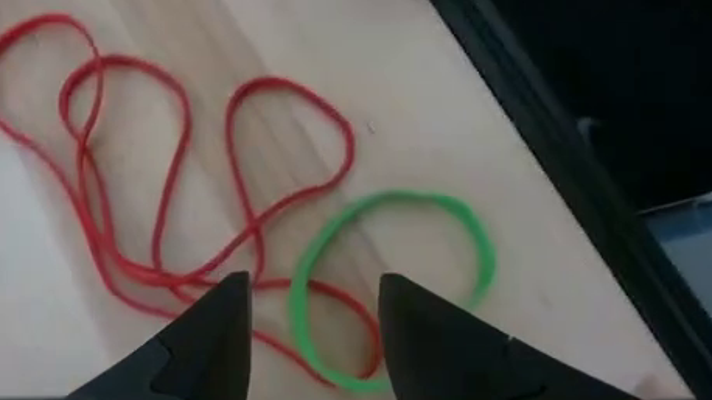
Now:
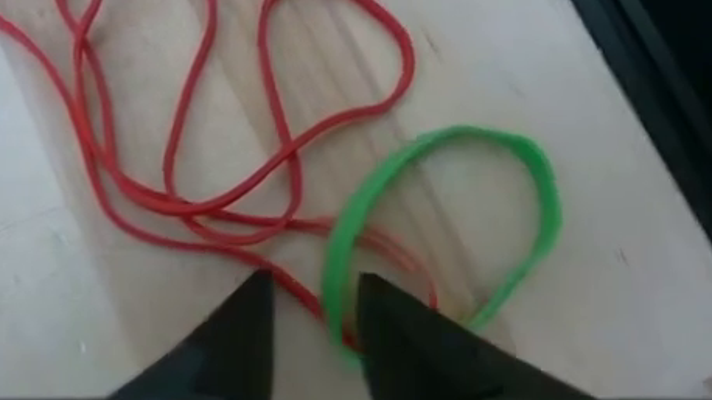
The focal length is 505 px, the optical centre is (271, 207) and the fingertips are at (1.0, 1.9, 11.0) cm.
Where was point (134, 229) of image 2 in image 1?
[131, 301]
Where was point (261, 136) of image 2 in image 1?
[231, 216]
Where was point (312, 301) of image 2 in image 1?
[284, 346]
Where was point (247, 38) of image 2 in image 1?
[216, 134]
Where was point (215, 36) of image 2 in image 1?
[190, 134]
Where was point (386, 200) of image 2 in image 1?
[335, 255]
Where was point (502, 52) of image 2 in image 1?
[428, 129]
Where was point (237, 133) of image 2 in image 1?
[210, 215]
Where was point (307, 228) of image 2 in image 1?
[272, 285]
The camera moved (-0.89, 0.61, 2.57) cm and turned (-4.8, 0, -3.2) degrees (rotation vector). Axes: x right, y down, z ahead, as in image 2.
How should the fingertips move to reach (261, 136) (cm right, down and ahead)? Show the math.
Match in image 1: (231, 216)
Lens distortion: small
Without the rotation = (231, 216) rotated by (4.8, 0, 3.2) degrees = (232, 171)
Shift in y = 171 − 136 = 35 px
Pixels from centre = 171 − 207 = -36 px
Depth = (focal length × move down − pixels from centre × move ahead) / shift = (505 × 0.61 − (-36) × 2.57) / 35 = (308.05 − (-92.52)) / 35 = 400.57 / 35 = 11.4 cm
Right of the camera = (x − centre x) × depth / focal length = (261 − 271) × 11.4 / 505 = -0.2 cm
Down from the camera = (y − centre y) × depth / focal length = (136 − 207) × 11.4 / 505 = -1.6 cm
Offset = (right, down, depth) − fingertips = (-0.2, -1.6, 11.4) − (1.0, 1.9, 11.0) = (-1.2, -3.5, 0.4) cm
Between the fingers? no
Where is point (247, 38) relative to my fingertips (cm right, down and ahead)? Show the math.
Match in image 1: (216, 134)
Lens distortion: small
Without the rotation = (216, 134) rotated by (4.8, 0, 3.2) degrees = (221, 87)
Shift in y = 87 − 38 = 49 px
Pixels from centre = 87 − 207 = -120 px
Depth = (focal length × move down − pixels from centre × move ahead) / shift = (505 × 0.61 − (-120) × 2.57) / 49 = (308.05 − (-308.4)) / 49 = 616.45 / 49 = 12.6 cm
Right of the camera = (x − centre x) × depth / focal length = (247 − 271) × 12.6 / 505 = -0.6 cm
Down from the camera = (y − centre y) × depth / focal length = (38 − 207) × 12.6 / 505 = -4.2 cm
Offset = (right, down, depth) − fingertips = (-0.6, -4.2, 12.6) − (1.0, 1.9, 11.0) = (-1.6, -6.1, 1.6) cm
Between the fingers? no
